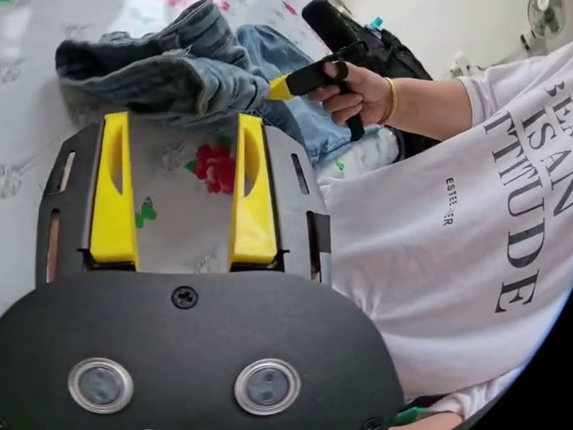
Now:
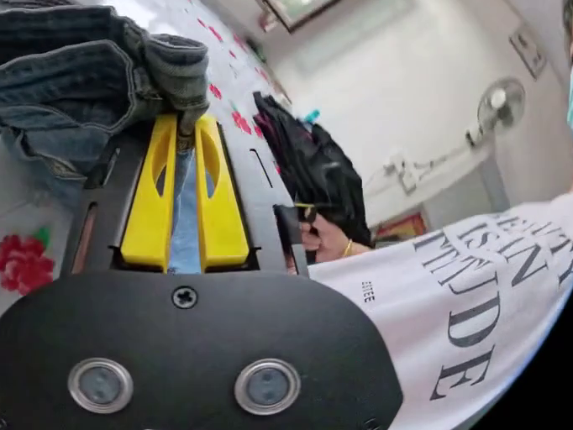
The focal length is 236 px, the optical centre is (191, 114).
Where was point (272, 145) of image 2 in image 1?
[351, 55]
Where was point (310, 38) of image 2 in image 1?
out of view
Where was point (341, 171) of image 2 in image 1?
[416, 73]
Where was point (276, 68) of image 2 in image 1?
out of view
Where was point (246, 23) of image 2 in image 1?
out of view
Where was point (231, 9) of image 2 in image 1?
out of view
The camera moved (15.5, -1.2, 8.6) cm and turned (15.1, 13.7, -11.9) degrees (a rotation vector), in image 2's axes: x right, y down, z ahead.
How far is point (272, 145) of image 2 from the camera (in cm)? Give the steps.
Same point in image 1: (351, 55)
Lens distortion: too large to triangulate
Depth by eye ≈ 116.9 cm
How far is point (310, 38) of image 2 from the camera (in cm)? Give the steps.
Same point in image 1: out of view, so can't triangulate
Depth by eye ≈ 253.0 cm
